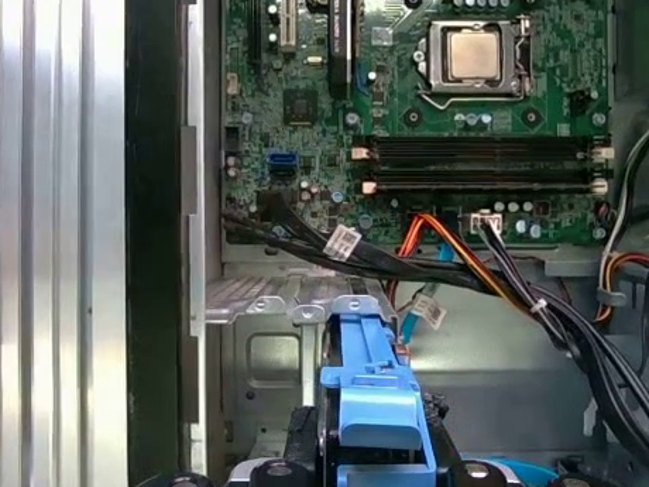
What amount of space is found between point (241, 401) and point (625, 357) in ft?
0.765

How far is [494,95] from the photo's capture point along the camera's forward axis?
342 mm

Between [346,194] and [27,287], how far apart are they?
0.223 meters

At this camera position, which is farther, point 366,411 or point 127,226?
point 127,226

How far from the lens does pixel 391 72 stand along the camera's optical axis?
13.58 inches

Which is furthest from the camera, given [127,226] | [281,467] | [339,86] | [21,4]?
[21,4]

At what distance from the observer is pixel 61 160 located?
0.371m

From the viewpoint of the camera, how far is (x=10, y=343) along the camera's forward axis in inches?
14.90

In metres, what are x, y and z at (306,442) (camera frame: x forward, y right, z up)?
(0.127, -0.004, -0.044)

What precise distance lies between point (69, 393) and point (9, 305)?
71 millimetres

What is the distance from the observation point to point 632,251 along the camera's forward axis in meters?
0.356

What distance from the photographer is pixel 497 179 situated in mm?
340

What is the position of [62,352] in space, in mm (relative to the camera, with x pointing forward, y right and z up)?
(379, -175, -72)

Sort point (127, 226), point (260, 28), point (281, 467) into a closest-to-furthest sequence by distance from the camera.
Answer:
1. point (281, 467)
2. point (127, 226)
3. point (260, 28)

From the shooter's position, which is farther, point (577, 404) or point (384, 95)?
point (577, 404)

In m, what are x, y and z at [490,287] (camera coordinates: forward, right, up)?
(0.301, 0.089, -0.023)

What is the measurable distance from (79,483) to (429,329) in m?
0.257

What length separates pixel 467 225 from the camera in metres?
0.332

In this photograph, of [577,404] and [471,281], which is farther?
[577,404]

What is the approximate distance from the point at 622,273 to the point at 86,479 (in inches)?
14.56

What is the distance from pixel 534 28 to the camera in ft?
1.124

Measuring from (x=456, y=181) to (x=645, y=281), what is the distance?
117 mm

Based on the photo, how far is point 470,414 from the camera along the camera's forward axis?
37.5 cm
